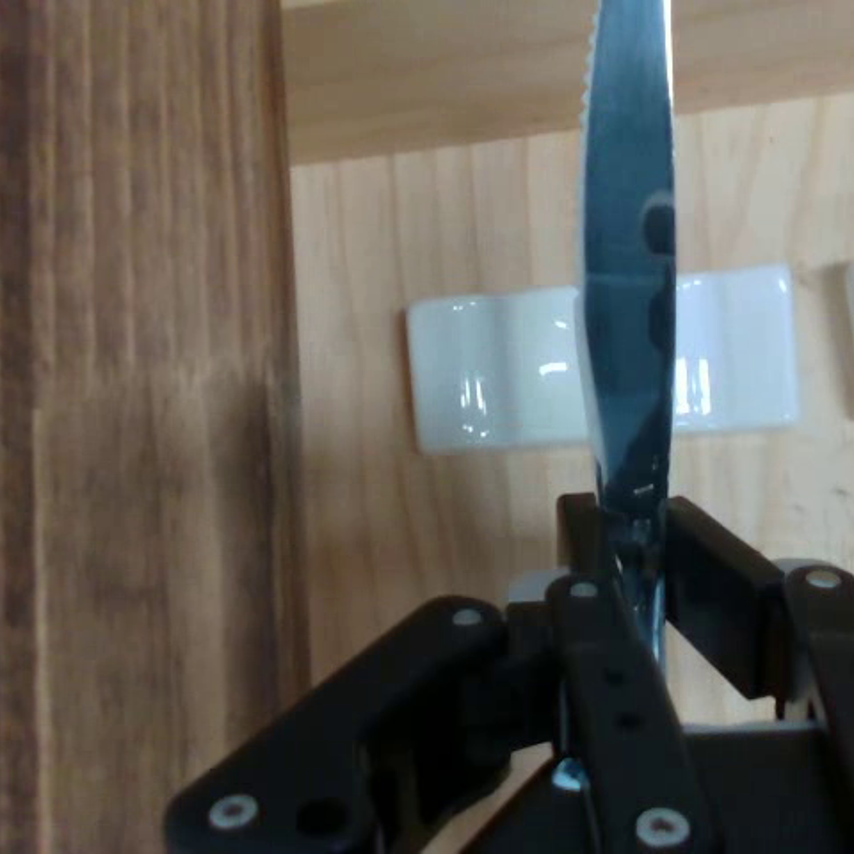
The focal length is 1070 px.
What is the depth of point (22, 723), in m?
0.21
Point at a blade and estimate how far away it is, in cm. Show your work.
Pixel: (627, 310)
Edge pixels: (580, 320), (673, 323)
Apparent size = sqrt((673 - 580)^2 + (323 - 320)^2) = 93 px
Actual size ≈ 1.5 cm
Depth = focal length * actual size / apparent size = 1070 * 1.5 / 93 = 17.3 cm
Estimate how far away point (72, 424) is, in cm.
21.3
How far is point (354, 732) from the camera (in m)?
0.12
